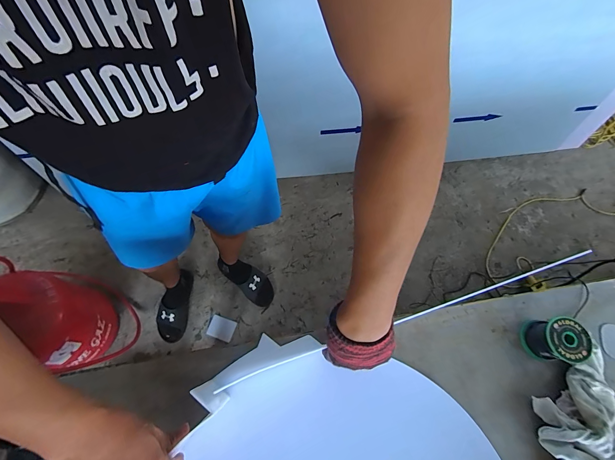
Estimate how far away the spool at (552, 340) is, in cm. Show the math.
Edge pixels: (521, 332), (593, 344)
Physical size ≈ 12.3 cm
Size in the image = √((593 - 521)² + (344 - 332)²) = 73 px
Focal length ≈ 310 px
Depth = focal length · physical size / size in the image = 310 · 12.3 / 73 = 52.2 cm
